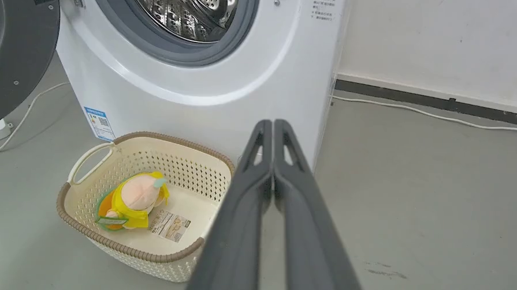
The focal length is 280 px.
Query: In standard image coordinates, is the x value of the yellow plush toy greater than half the image width?
Result: No
Query: If you ran np.fliplr on the photo, which side would the yellow plush toy appear on, left or right?
Result: Right
